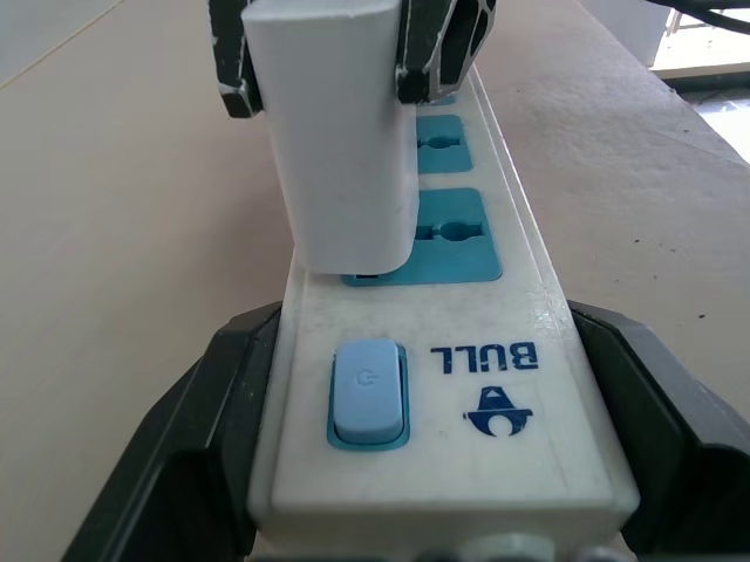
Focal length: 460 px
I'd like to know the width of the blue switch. 1.1 cm
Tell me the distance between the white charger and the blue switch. 4.1 cm
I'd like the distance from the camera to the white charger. 6.6 cm
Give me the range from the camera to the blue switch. 7.4 cm
